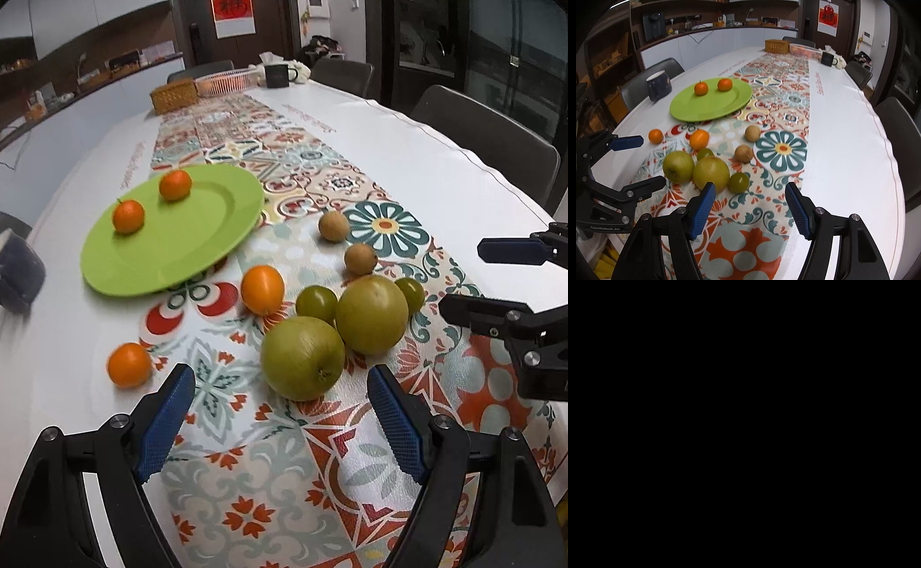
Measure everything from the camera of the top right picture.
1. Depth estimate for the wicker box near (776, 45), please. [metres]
0.712
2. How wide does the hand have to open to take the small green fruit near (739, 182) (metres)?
0.027
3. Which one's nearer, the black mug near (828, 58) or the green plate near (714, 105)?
green plate
